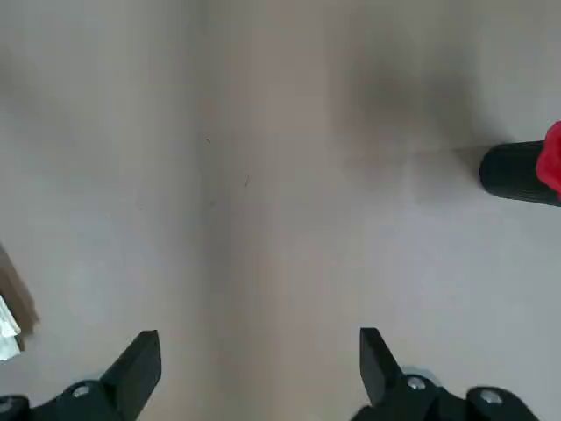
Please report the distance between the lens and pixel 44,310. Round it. 64 centimeters
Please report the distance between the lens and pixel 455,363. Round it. 66 centimeters
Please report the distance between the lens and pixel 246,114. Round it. 59 centimeters
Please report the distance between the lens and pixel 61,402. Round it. 9 centimeters
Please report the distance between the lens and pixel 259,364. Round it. 66 centimeters
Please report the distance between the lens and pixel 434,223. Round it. 62 centimeters
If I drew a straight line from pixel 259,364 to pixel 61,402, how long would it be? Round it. 61 centimeters
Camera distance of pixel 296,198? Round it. 61 centimeters
